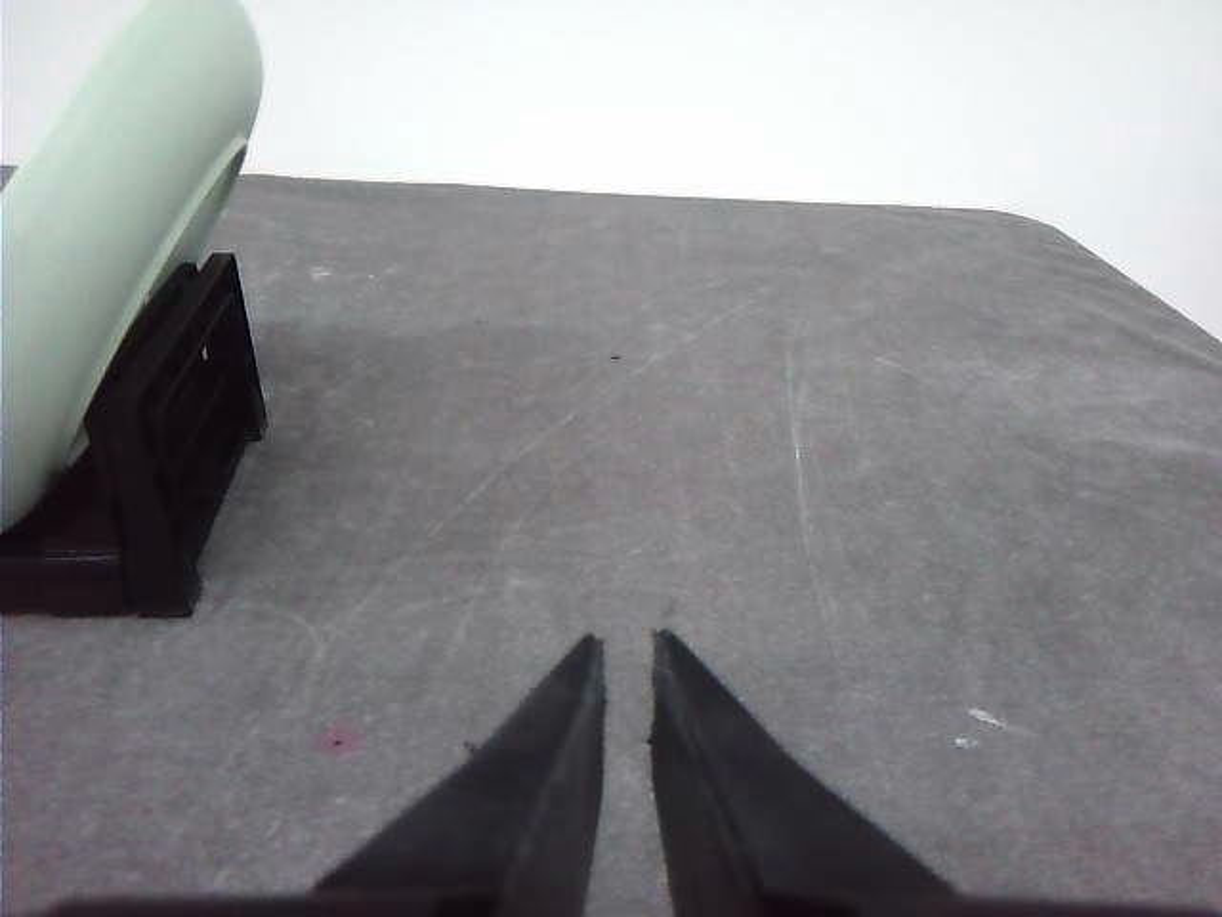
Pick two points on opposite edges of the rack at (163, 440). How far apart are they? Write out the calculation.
Actual span ≈ 13.3 cm
Edge pixels: (80, 616), (221, 255)
Span in the image = √((221 - 80)² + (616 - 255)²) = 388 px
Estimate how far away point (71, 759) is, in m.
0.234
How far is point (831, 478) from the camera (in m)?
0.373
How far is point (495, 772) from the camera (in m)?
0.085
